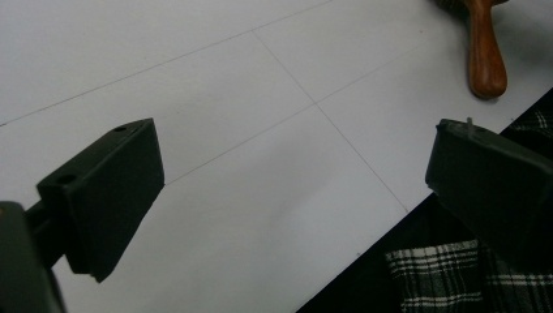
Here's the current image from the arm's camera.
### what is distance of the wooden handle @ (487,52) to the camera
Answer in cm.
Approximately 25.7 centimetres.

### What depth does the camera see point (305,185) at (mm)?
Approximately 197 millimetres.

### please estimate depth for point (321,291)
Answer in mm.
Approximately 170 millimetres.

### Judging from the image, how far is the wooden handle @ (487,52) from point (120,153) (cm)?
Approximately 31.2 centimetres.

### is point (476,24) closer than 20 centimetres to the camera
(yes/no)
No.

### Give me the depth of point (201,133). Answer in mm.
Approximately 202 millimetres.

